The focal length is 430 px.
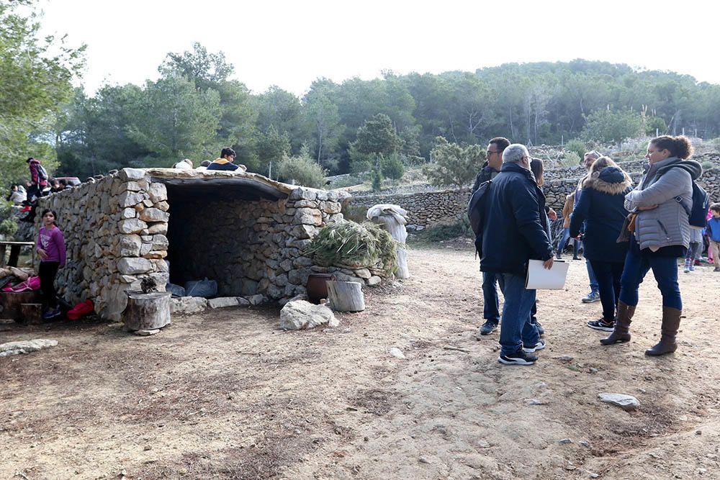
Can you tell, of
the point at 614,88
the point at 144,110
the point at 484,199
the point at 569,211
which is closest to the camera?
the point at 484,199

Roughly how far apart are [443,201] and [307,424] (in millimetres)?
13755

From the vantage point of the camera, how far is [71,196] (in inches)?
286

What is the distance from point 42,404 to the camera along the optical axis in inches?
122

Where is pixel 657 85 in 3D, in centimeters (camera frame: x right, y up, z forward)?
(2565, 1331, 3756)

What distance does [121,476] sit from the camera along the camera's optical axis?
6.97 feet

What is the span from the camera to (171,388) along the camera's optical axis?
3.31 metres

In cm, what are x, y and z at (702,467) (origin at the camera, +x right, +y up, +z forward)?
(149, -99, 189)

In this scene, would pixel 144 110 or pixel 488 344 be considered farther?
pixel 144 110

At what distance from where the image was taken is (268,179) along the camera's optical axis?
632 centimetres

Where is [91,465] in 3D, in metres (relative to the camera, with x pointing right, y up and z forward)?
(-1.37, -1.16, 2.22)

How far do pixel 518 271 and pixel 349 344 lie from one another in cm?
185

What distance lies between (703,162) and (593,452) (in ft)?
55.4

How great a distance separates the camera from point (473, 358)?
139 inches

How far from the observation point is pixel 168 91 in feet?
71.4

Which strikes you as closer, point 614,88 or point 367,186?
point 367,186

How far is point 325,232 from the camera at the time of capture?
6.46 meters

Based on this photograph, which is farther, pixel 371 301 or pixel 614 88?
pixel 614 88

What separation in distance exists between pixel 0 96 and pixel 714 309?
1087 centimetres

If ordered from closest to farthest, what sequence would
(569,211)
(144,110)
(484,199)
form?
(484,199) → (569,211) → (144,110)

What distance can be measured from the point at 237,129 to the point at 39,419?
81.7 feet

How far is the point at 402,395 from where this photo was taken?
9.78 ft

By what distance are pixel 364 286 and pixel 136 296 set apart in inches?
116
